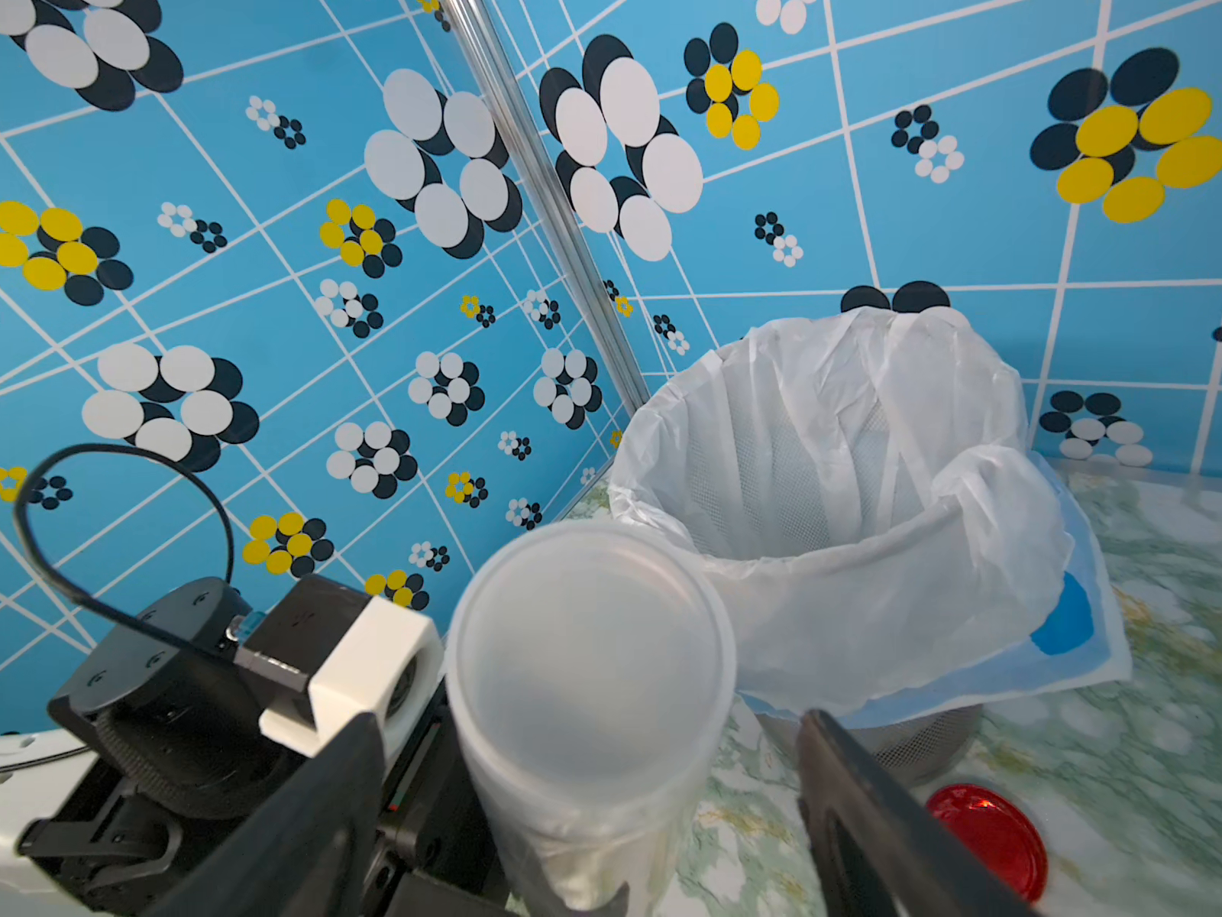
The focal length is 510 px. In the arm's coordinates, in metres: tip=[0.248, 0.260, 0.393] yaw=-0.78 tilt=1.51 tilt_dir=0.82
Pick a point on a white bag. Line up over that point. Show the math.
White bag: at (825, 460)
Going straight down, the gripper lands at: (664, 861)
Offset right in the image ≈ 0.135 m
Offset up in the image ≈ 0.321 m
Image right, in the arm's axes = (cos(yaw), sin(yaw)) = (cos(-0.78), sin(-0.78)) = (0.711, -0.703)
Image up, in the arm's axes = (-sin(yaw), cos(yaw)) = (0.703, 0.711)
Move = offset right · image right + offset up · image up = 0.135 · (0.711, -0.703) + 0.321 · (0.703, 0.711) = (0.322, 0.133) m
Target = tip + move = (0.248, 0.260) + (0.322, 0.133) = (0.570, 0.393) m
Distance to move = √(0.322² + 0.133²) = 0.348 m
Lined up already (within 0.02 m)? 0.348 ≥ 0.02, so no
